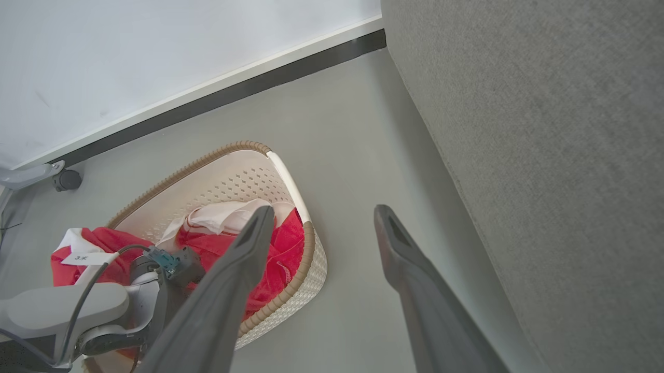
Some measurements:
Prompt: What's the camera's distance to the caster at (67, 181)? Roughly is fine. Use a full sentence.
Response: Looking through the camera, the caster at (67, 181) is about 647 millimetres away.

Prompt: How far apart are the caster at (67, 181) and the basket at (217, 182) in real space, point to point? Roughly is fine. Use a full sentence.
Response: A straight line from the caster at (67, 181) to the basket at (217, 182) would be 596 millimetres long.

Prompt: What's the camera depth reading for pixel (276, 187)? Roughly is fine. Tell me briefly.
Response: Pixel (276, 187) lies at roughly 389 millimetres from the camera.

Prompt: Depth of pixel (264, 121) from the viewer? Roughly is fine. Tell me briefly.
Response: Pixel (264, 121) is at a depth of 563 millimetres.

